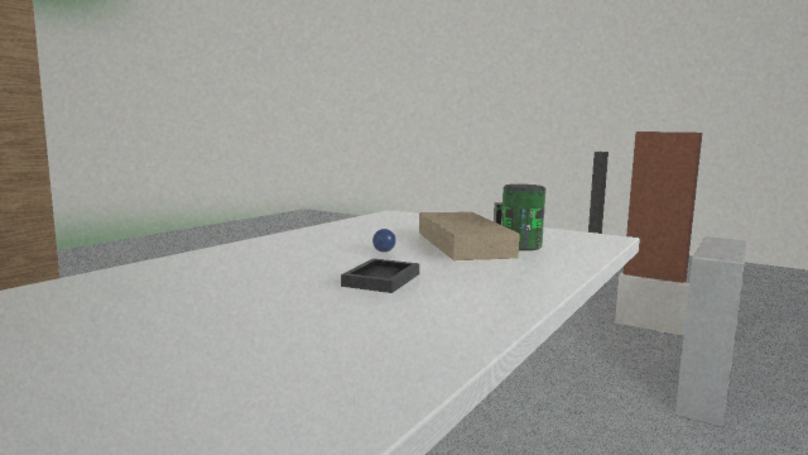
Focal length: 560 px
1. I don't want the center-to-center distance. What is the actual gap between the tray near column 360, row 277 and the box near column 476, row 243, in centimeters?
10.3
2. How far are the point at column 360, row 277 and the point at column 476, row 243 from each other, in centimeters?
24.4
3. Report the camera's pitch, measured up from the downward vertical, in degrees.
80
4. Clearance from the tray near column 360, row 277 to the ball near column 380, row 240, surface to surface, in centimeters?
9.5
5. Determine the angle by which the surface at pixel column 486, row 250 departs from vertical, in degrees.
0
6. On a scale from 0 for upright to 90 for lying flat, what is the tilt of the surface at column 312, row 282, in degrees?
90
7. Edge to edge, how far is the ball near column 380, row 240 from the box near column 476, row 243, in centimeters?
7.9
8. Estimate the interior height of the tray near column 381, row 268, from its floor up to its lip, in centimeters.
0.8
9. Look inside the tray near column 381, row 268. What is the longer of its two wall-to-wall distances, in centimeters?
8.5
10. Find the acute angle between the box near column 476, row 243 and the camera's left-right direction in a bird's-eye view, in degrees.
78
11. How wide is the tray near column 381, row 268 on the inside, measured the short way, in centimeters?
5.7
